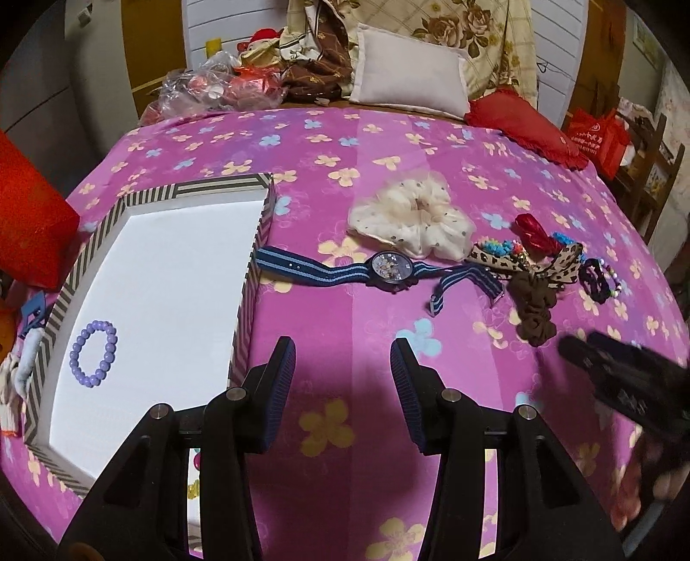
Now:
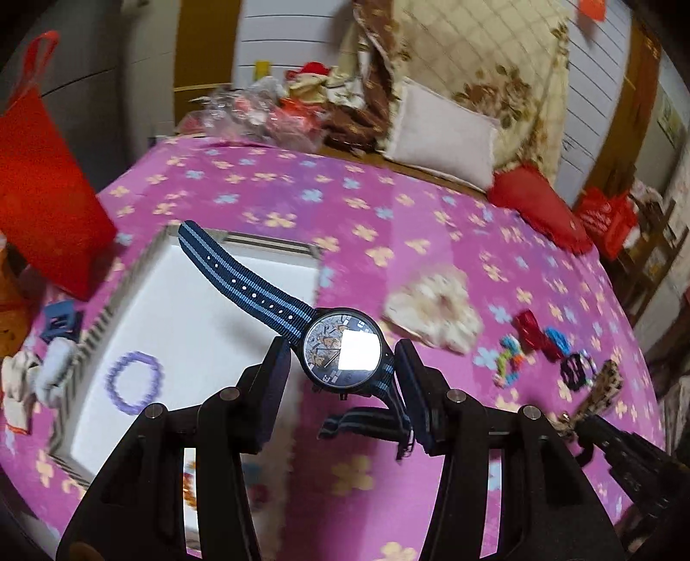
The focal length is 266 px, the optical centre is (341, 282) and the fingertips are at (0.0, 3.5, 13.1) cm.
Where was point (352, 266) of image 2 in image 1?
[313, 191]
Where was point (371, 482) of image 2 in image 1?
[349, 436]
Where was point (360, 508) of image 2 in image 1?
[340, 472]
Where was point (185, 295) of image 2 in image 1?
[141, 256]
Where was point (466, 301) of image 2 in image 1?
[448, 203]
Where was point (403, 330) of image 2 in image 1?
[372, 239]
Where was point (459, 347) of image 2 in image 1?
[446, 252]
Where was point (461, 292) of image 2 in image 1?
[440, 193]
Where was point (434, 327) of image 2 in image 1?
[411, 232]
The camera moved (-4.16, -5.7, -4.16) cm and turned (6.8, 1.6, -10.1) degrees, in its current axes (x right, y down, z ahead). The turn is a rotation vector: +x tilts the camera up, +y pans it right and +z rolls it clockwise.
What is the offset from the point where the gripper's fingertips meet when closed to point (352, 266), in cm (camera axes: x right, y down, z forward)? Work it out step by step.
Same point in image 1: (313, 191)
Lens distortion: too large to triangulate
Depth by eye ≈ 35.9 cm
Right of the camera = (x − centre x) × depth / focal length = (352 − 341) × 35.9 / 266 = 1.5 cm
Down from the camera = (y − centre y) × depth / focal length = (266 − 282) × 35.9 / 266 = -2.2 cm
From the fingertips = (right, down, depth) − fingertips = (1.5, -2.2, 35.9) − (0.0, 3.5, 13.1) = (1.5, -5.7, 22.8) cm
If I closed now, would that point be between the fingertips? no
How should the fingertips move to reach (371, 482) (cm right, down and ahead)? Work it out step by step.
Same point in image 1: (349, 436)
Lens distortion: too large to triangulate
Depth by eye ≈ 18.0 cm
Right of the camera ≈ 2.5 cm
Down from the camera ≈ 17.2 cm
From the fingertips = (right, down, depth) − fingertips = (2.5, 17.2, 18.0) − (0.0, 3.5, 13.1) = (2.5, 13.7, 4.9) cm
If I closed now, would that point be between the fingertips? no
